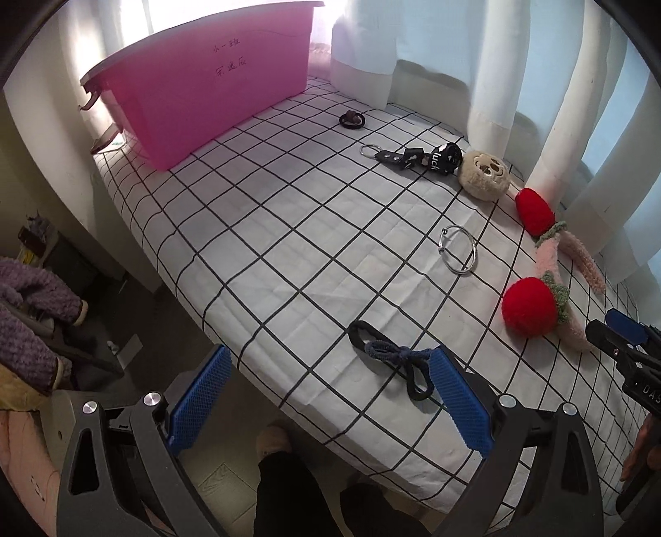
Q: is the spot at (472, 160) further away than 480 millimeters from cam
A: Nope.
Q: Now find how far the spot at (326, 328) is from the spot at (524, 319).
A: ~16.3 centimeters.
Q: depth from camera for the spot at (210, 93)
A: ~23.0 centimeters.
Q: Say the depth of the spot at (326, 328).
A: ~18.2 centimeters.
